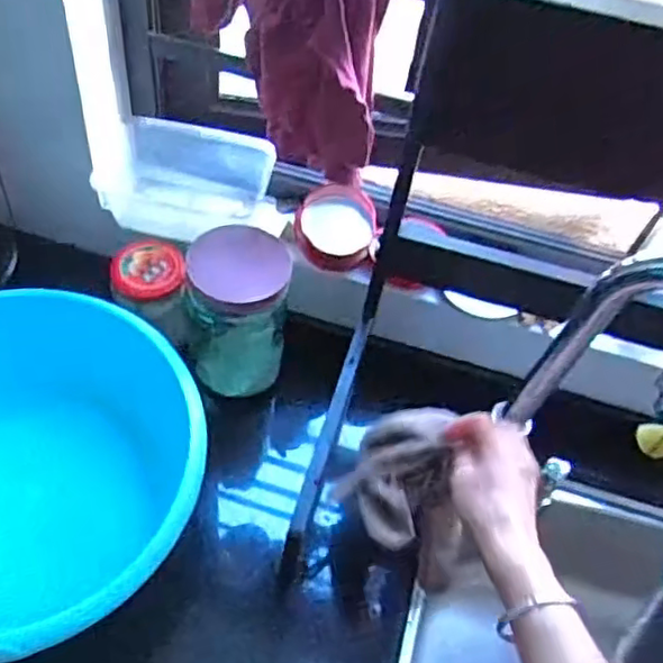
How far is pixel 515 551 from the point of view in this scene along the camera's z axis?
487mm

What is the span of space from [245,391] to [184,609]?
0.216 meters

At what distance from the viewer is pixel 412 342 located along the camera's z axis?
0.711m

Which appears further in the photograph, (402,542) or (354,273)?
(354,273)

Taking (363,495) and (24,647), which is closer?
(24,647)

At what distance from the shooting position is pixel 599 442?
32.50 inches

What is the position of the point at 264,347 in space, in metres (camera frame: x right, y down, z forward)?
(-0.068, 0.017, 0.706)

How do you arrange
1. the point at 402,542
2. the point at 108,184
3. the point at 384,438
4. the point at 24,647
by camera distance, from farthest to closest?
the point at 108,184 → the point at 384,438 → the point at 402,542 → the point at 24,647

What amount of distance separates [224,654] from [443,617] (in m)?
0.320

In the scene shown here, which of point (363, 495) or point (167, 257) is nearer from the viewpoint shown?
point (363, 495)

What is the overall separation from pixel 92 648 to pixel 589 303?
485 millimetres

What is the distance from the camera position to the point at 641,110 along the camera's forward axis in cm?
46.7

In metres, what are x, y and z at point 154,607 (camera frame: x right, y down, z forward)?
(-0.156, 0.244, 0.610)

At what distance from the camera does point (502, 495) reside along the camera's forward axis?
52.1 centimetres

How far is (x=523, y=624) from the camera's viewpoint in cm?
46.7

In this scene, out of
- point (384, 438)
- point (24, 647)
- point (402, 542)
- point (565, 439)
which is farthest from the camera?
point (565, 439)

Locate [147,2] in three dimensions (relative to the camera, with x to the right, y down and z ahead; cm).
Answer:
(-16.4, -29.2, 62.6)

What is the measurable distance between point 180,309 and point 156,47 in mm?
245

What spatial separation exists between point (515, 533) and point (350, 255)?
29.9 centimetres

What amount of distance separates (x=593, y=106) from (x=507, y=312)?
21.8 centimetres

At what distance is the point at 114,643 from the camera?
1.937 ft

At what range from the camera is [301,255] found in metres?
0.687

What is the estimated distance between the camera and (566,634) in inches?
17.61
